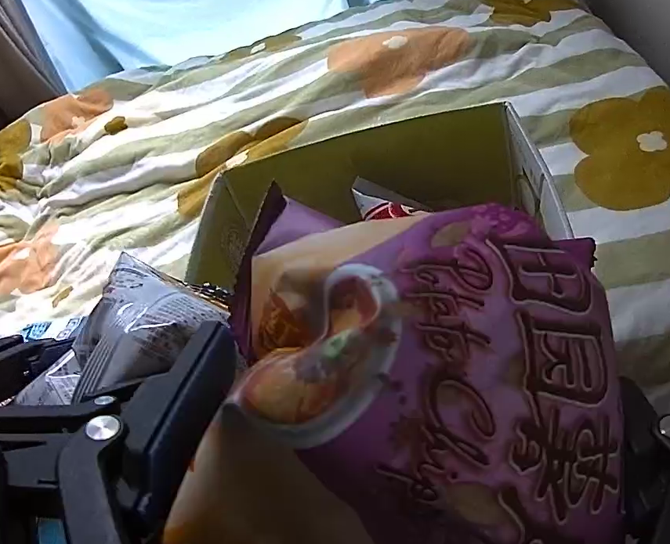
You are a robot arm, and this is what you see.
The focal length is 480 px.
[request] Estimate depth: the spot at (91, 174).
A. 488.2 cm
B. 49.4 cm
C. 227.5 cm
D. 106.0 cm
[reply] D
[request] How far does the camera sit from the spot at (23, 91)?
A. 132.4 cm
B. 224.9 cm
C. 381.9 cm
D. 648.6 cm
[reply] A
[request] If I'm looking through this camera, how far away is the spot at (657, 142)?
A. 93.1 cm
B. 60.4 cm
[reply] B
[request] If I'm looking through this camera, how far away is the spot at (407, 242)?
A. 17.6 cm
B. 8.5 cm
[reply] B
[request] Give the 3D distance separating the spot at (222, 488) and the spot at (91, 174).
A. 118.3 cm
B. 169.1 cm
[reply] A
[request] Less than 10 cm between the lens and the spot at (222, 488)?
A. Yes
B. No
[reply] A
